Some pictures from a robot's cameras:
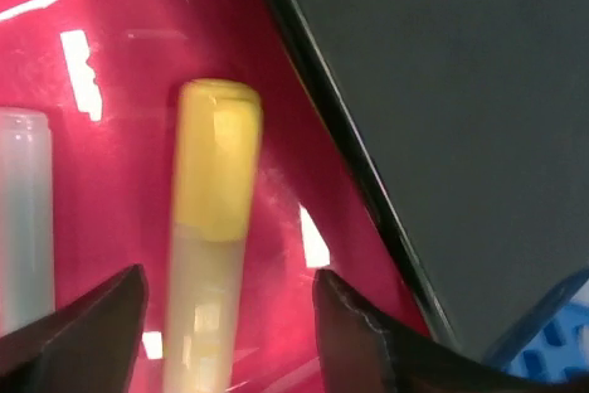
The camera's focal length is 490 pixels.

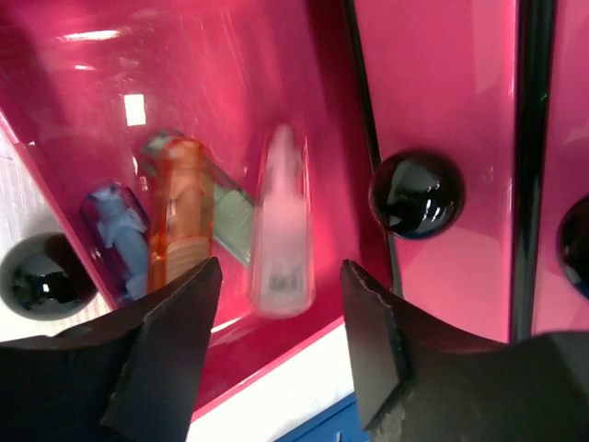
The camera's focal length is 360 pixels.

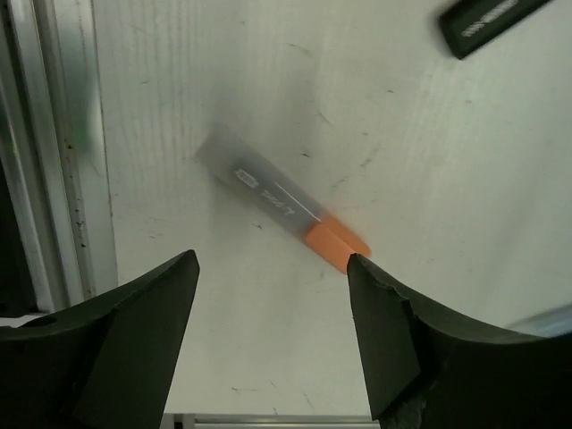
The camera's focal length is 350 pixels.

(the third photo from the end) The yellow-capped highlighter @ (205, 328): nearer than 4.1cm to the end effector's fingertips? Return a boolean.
True
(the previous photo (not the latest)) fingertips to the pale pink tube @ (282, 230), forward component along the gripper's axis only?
Something like 0.8cm.
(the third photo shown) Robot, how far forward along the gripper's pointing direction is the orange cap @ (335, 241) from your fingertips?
Approx. 3.3cm.
